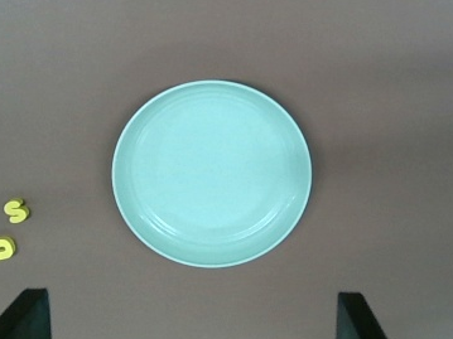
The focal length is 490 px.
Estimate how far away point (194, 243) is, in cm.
52.2
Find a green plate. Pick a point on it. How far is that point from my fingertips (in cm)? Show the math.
Where the fingertips would meet: at (198, 303), depth ≈ 16.4 cm
Green plate: at (211, 172), depth ≈ 50.6 cm
Forward = object depth − fingertip depth = 50.6 − 16.4 = 34.2 cm
Right of the fingertips ≈ -0.9 cm
Down from the fingertips ≈ -1.2 cm
Distance = √(forward² + right² + down²) = √(34.2² + (-0.9)² + (-1.2)²) = 34.2 cm
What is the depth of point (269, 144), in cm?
49.6
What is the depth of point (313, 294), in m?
0.550
